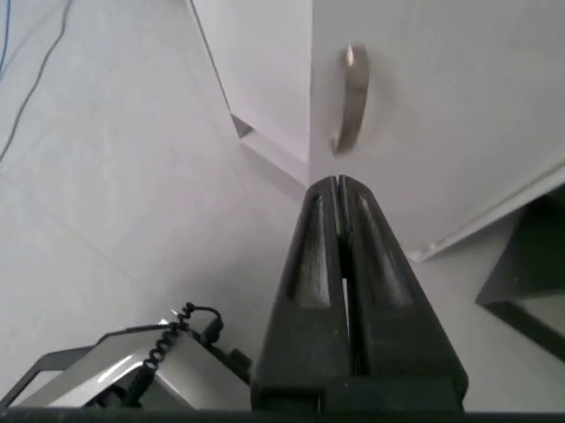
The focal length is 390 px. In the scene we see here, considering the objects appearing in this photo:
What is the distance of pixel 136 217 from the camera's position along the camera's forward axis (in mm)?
1052

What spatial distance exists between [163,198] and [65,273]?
31.3 cm

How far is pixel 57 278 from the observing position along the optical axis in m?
1.031

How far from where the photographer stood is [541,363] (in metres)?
0.850

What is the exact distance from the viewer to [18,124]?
3.791 feet

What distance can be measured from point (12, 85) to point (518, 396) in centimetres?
158.3

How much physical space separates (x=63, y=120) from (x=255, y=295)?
74.4 centimetres

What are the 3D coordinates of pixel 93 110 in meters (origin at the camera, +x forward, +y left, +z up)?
(1.129, 0.531, 0.287)

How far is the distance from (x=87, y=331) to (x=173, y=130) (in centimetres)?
55.6

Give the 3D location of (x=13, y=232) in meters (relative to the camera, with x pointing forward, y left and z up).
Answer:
(1.082, 0.716, -0.057)

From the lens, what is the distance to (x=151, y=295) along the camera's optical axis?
1.000m

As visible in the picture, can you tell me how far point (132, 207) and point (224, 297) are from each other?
0.349 metres

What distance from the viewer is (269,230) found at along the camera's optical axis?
0.985 m

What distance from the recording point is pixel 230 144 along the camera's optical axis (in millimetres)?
1038

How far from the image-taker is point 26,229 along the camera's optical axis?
108.2cm

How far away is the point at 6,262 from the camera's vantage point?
1.046 metres

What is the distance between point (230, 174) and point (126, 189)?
0.290 m

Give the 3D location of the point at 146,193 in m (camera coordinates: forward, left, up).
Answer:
(1.060, 0.360, 0.048)
